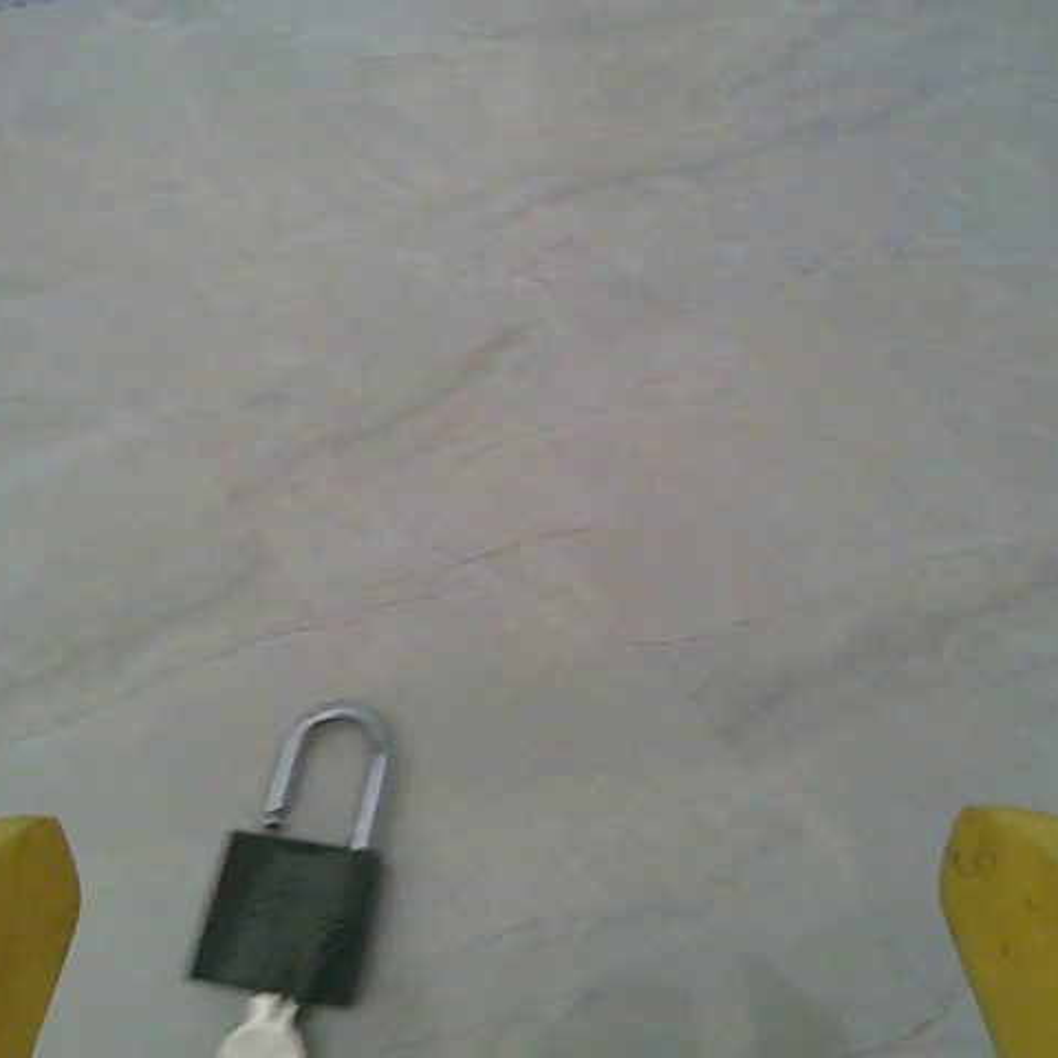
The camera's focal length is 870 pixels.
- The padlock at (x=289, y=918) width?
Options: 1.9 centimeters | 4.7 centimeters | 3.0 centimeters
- 3.0 centimeters
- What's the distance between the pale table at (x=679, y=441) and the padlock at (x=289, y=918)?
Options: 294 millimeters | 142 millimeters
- 142 millimeters
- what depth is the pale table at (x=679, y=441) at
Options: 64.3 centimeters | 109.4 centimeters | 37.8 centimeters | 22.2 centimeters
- 22.2 centimeters
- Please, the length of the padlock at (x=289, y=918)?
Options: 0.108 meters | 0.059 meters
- 0.059 meters
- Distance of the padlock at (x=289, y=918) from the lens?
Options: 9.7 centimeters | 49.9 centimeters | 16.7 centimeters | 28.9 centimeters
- 16.7 centimeters
